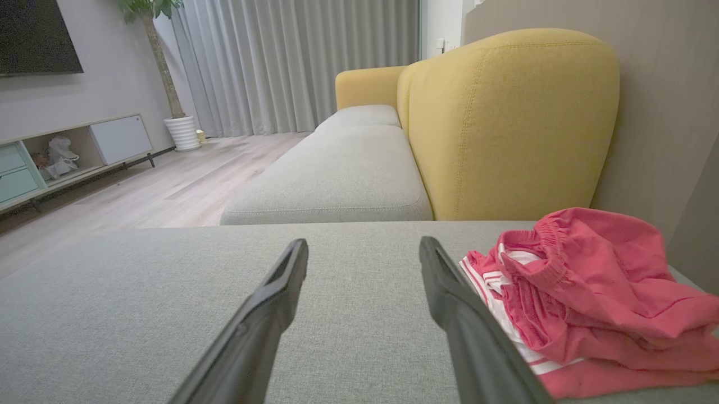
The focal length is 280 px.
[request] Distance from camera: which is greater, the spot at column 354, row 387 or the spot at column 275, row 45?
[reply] The spot at column 275, row 45.
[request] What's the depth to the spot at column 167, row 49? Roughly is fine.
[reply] 324 cm.
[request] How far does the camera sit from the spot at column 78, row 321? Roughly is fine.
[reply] 33 cm.
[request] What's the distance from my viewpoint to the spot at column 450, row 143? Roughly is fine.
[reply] 59 cm.
